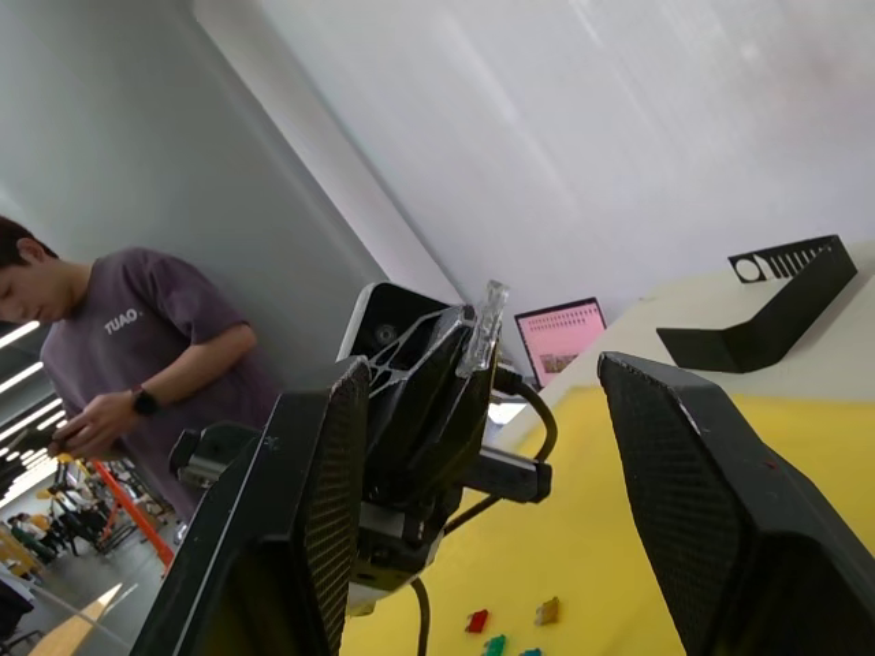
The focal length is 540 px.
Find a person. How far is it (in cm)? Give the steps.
Position in the image: (130, 369)
Edges: (65, 451), (166, 254)
Size in the image = √((166 - 65)² + (451 - 254)²) = 221 px
True size ≈ 43.8 cm
Depth = focal length · true size / size in the image = 540 · 43.8 / 221 = 107.0 cm
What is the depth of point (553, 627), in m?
0.389
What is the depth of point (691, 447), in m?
0.070
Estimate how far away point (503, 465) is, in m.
0.181
